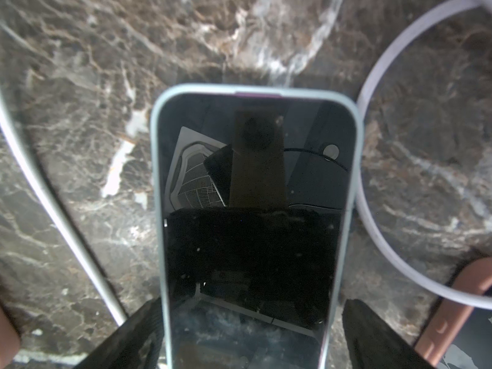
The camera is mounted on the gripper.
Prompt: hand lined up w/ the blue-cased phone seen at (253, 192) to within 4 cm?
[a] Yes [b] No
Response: [b]

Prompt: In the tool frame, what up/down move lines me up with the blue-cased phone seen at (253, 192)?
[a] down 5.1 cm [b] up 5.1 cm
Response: [b]

